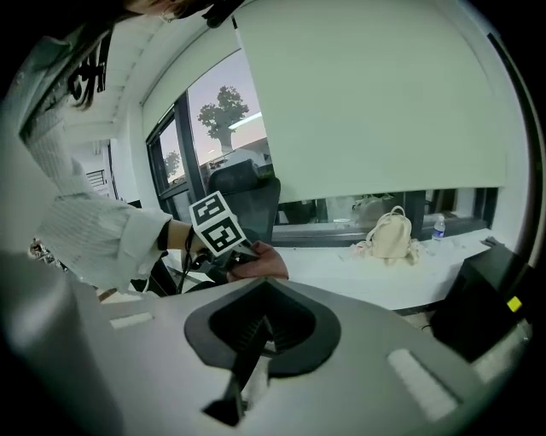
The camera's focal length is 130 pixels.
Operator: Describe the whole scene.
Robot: A fisheye view shows a room with large windows partly covered by pale roller blinds, with a tree visible outside. A person's arm in a light, textured sleeve reaches in, near a block with black-and-white square markers. A cream-colored backpack and a bottle rest on a white ledge below the window, and a dark office chair stands nearby.
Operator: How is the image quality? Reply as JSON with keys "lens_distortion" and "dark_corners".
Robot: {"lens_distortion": "strong fisheye", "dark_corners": true}
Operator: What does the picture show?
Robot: It shows a wide-angle view of an indoor room where a person's hand is near a device with black-and-white markers, in front of a window with blinds.
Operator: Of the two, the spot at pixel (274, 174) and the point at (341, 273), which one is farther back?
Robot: the spot at pixel (274, 174)
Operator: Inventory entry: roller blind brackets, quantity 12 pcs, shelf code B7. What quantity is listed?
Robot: The listed quantity is 12 pcs.
